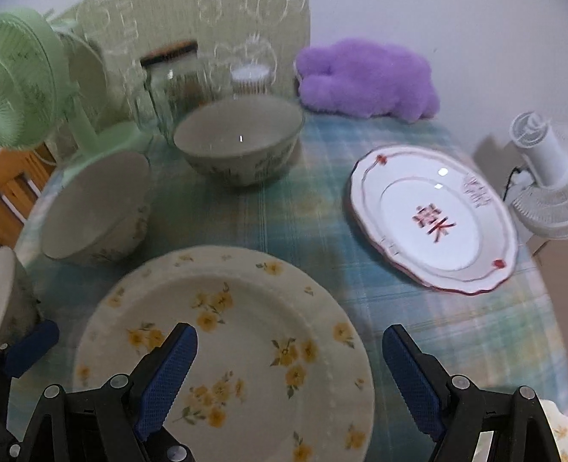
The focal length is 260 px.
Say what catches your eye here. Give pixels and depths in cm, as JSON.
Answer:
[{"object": "yellow-flowered plate", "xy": [249, 348], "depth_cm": 16.3}]

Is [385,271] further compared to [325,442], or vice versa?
[385,271]

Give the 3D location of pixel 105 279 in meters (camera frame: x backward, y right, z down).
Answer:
(-0.212, -0.176, 0.043)

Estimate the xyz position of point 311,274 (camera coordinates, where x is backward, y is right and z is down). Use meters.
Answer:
(-0.206, 0.022, 0.035)

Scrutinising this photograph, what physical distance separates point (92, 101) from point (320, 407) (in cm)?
55.0

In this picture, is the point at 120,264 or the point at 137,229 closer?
the point at 137,229

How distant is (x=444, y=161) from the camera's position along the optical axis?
0.818 ft

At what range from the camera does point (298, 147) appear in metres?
0.31

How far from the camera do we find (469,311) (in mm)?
175

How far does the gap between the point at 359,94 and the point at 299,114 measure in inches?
6.09

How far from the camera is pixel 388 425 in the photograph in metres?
0.13

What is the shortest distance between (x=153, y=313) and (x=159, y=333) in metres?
0.01

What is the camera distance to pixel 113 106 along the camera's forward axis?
1.201 feet

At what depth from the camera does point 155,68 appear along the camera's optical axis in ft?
0.77

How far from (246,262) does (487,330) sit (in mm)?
209

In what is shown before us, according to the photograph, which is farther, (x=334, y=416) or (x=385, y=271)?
(x=385, y=271)

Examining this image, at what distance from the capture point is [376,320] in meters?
0.18

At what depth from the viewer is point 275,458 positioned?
0.374 feet
